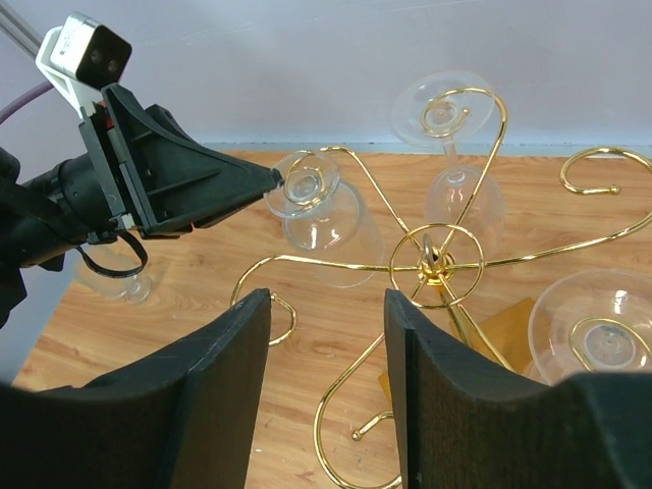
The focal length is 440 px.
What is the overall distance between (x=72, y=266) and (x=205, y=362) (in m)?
0.945

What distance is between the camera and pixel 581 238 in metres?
0.551

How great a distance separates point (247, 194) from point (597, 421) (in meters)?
0.272

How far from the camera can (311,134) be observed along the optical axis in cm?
81.0

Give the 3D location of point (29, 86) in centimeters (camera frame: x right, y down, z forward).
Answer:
(-54.2, -29.0, 81.5)

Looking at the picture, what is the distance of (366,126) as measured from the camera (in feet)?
2.444

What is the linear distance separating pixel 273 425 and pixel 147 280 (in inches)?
14.21

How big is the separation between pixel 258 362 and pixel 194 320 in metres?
0.627

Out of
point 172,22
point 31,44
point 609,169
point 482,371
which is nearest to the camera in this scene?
point 482,371

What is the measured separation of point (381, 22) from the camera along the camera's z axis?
55.9 cm

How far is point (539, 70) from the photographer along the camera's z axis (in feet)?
1.798

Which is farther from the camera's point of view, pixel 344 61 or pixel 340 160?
pixel 340 160

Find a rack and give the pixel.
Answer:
(471, 196)

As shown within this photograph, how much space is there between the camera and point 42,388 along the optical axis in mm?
760

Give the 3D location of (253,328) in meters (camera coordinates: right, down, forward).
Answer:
(-0.019, 0.022, 0.115)

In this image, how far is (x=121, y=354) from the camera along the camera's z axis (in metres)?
0.734

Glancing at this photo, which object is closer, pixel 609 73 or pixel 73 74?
pixel 73 74

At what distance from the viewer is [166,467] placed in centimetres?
6.3
